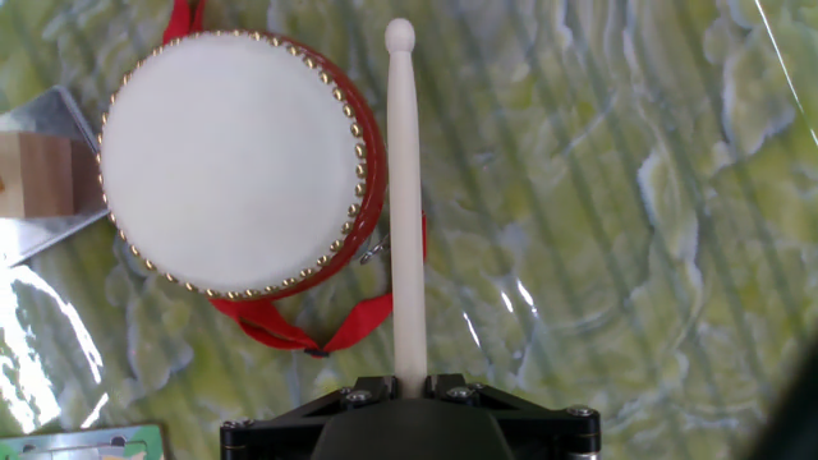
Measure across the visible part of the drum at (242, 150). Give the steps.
True size ≈ 16.3 cm
Endpoints: (242, 31), (242, 299)
Size in the image = 299 − 31 = 268 px
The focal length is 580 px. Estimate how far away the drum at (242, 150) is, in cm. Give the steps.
Depth = focal length × true size ÷ size in the image = 580 × 16.3 ÷ 268 = 35.3 cm
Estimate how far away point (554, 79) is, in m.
0.453
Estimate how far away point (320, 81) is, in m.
0.348
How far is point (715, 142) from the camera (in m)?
0.455
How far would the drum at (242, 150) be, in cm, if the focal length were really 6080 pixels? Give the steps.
Depth = focal length × true size ÷ size in the image = 6080 × 16.3 ÷ 268 = 369.8 cm
